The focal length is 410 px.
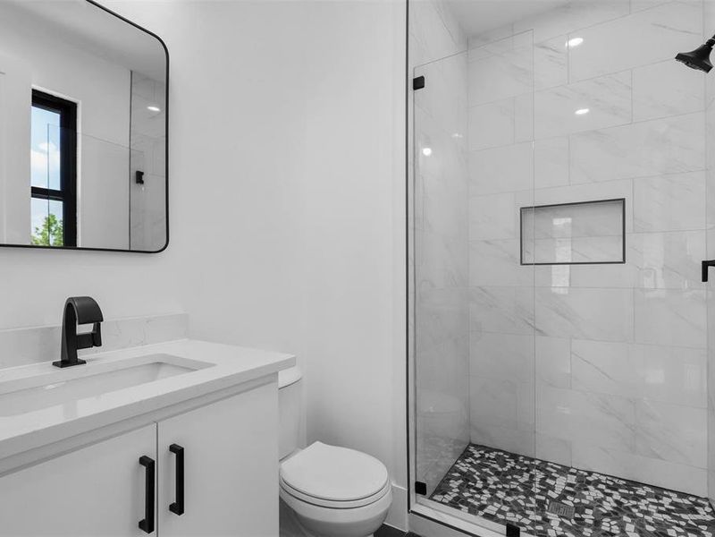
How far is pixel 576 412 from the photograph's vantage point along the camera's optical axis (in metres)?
2.13

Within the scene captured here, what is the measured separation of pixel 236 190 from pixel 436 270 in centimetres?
99

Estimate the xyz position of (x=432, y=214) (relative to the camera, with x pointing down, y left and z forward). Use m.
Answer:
(-0.26, -0.36, 1.94)

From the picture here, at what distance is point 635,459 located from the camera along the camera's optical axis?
6.78 ft

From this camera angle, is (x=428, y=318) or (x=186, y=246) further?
(x=428, y=318)

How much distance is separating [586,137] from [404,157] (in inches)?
38.9

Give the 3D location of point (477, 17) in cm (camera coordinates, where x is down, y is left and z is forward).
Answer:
(-135, -64, 219)

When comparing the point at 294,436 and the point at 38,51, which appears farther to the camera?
the point at 294,436

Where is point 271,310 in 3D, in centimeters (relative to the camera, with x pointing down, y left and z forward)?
(20, 41, 191)

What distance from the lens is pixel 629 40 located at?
6.49ft

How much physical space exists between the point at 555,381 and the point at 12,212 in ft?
7.76

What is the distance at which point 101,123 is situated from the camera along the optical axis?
1281mm

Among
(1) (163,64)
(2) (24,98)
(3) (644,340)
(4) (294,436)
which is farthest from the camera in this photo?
(3) (644,340)

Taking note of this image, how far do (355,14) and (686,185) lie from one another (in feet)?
5.91

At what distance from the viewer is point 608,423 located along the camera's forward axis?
6.92 feet

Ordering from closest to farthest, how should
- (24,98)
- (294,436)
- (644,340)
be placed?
(24,98) → (294,436) → (644,340)

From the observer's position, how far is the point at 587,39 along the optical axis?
6.78ft

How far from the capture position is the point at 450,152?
1958 millimetres

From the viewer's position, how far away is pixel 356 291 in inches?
77.4

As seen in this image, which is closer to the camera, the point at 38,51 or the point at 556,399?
the point at 38,51

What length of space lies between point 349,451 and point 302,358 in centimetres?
55

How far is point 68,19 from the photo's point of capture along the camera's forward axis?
4.00 ft

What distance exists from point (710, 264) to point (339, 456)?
157cm
